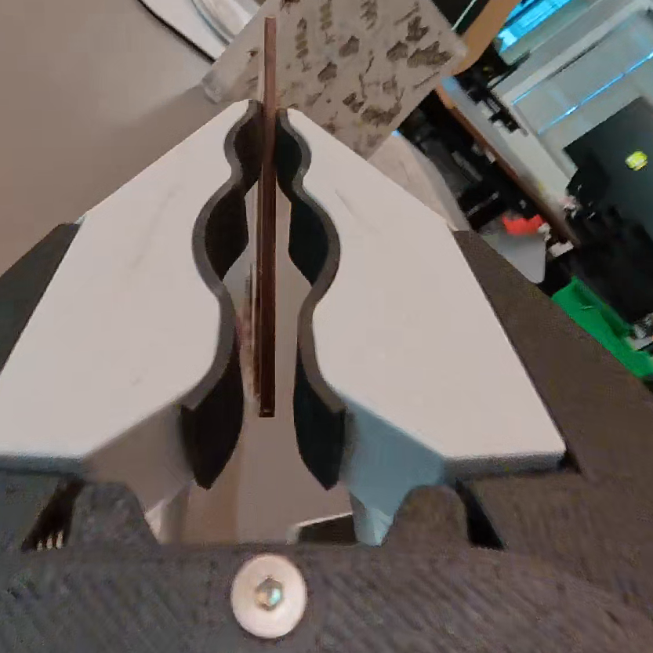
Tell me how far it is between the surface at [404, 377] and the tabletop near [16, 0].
distance from the surface at [404, 377] to the tabletop near [16, 0] is roughly 0.32 m
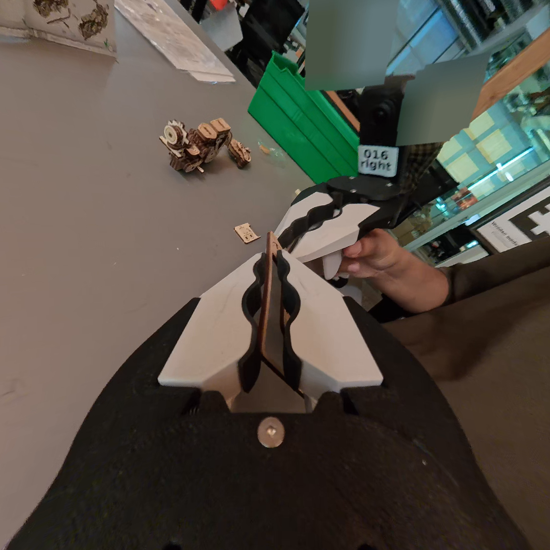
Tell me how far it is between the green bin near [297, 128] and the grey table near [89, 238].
distance from the green bin near [297, 128] to the grey table near [89, 238] is roughly 0.44 m
